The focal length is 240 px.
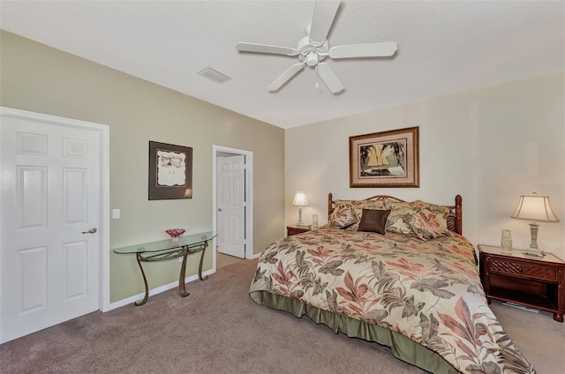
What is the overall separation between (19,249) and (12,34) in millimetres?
1962

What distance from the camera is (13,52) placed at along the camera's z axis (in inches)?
85.6

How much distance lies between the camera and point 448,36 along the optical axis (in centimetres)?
216

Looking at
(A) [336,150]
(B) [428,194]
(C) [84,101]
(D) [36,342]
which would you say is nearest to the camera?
(D) [36,342]

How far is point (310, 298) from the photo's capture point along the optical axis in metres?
2.34

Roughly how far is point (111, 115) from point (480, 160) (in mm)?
4777

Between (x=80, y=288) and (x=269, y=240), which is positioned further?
(x=269, y=240)

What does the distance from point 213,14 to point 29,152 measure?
2.16 metres

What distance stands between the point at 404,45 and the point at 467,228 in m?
2.67

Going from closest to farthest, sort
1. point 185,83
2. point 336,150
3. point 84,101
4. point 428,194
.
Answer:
point 84,101
point 185,83
point 428,194
point 336,150

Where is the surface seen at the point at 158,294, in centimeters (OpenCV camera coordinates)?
(-163, 141, 315)

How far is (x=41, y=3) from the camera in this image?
1.83 m

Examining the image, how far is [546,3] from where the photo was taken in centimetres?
180

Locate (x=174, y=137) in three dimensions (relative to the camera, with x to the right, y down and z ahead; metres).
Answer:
(-1.54, -0.71, 3.40)

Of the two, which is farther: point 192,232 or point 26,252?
point 192,232

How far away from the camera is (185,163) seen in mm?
3543

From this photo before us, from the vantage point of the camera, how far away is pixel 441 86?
3.23m

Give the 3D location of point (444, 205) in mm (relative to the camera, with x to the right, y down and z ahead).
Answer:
(2416, 283, 3574)

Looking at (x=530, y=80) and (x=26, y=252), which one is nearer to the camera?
(x=26, y=252)

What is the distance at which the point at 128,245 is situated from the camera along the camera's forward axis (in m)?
2.91

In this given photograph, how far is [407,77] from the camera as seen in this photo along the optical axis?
9.70 ft

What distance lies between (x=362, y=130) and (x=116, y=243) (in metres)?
4.09

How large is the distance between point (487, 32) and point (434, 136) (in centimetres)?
175
